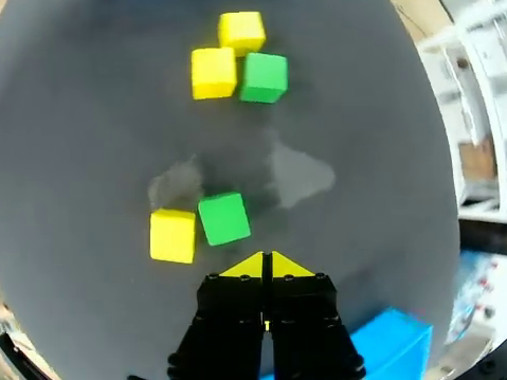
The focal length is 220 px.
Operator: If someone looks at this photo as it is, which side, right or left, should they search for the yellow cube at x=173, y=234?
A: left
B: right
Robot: A
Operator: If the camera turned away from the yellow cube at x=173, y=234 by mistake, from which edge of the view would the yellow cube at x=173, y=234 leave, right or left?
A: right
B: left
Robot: B
